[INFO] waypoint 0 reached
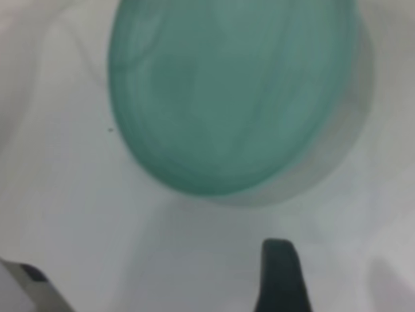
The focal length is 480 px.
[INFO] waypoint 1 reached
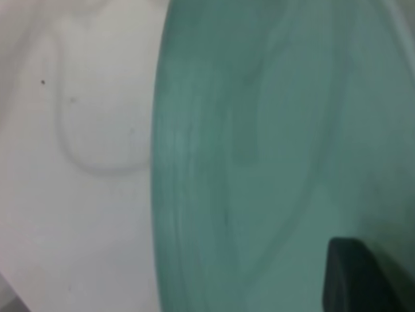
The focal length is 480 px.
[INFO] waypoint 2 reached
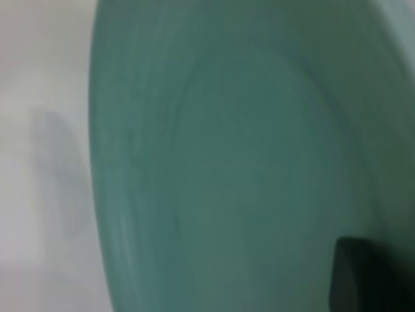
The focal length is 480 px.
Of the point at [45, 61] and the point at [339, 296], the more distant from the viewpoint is the point at [45, 61].
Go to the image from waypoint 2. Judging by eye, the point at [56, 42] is 35.3 cm from the camera.
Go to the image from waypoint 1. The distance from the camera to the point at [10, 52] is 38.8 cm.
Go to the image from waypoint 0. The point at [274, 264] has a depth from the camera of 10.9 cm.
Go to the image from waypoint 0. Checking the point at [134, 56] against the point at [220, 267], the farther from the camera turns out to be the point at [134, 56].
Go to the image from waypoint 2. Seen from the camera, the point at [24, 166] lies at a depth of 32.2 cm.
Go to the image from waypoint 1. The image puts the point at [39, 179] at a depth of 35.4 cm.
